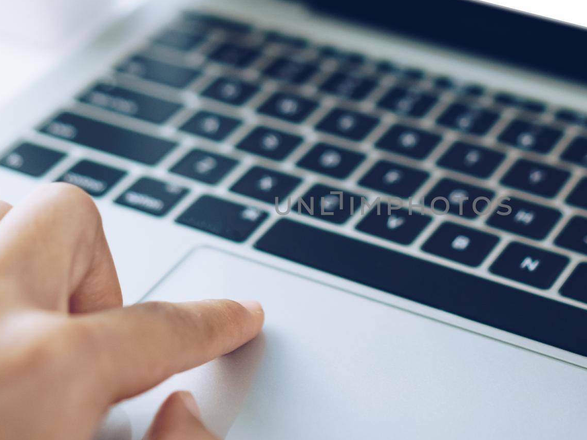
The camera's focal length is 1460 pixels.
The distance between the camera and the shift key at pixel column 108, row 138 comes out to 41.0 cm.
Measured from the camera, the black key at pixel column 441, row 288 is 36.9 cm away.
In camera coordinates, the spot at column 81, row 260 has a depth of 32.5 cm.
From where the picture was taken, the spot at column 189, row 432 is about 30.8 cm away.
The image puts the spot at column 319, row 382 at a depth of 34.3 cm.
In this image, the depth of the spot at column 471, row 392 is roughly 34.2 cm.
